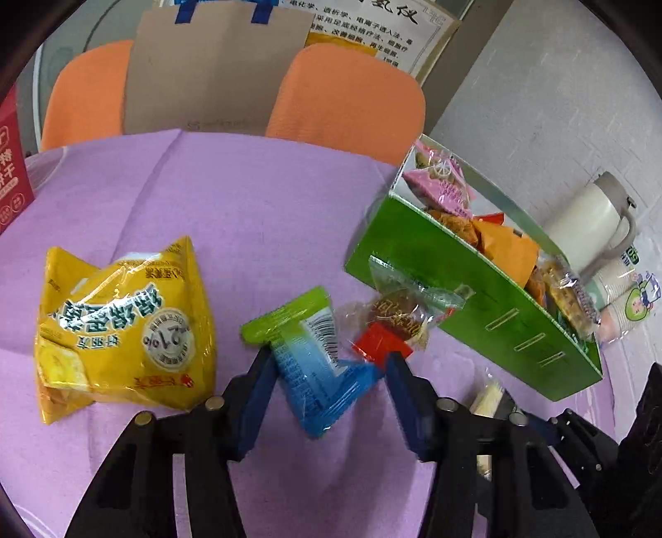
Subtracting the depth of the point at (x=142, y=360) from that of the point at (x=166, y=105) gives 30.0 cm.
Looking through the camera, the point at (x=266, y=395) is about 9.3 cm away.
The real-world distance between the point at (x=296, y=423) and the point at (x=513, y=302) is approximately 14.1 cm.
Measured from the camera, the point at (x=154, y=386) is 7.4 cm away.
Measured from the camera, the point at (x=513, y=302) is 12.8 cm away.
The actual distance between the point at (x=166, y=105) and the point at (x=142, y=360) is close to 62.4 cm.
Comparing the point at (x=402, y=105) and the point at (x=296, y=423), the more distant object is the point at (x=402, y=105).
